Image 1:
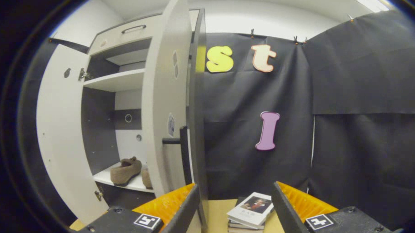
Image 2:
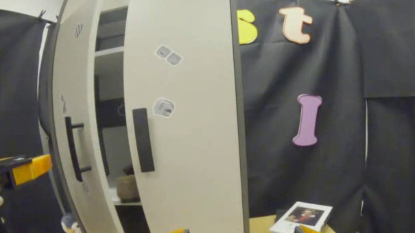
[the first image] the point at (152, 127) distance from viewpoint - 6.6 inches
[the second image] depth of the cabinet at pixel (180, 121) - 18.5 inches
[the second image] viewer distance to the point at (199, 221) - 19.3 inches
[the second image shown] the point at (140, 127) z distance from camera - 17.3 inches
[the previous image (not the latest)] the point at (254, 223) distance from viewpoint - 16.9 inches
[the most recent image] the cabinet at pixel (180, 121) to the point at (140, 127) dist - 3.4 inches
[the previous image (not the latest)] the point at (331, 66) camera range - 24.8 inches
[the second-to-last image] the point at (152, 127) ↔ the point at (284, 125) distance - 37.2 inches
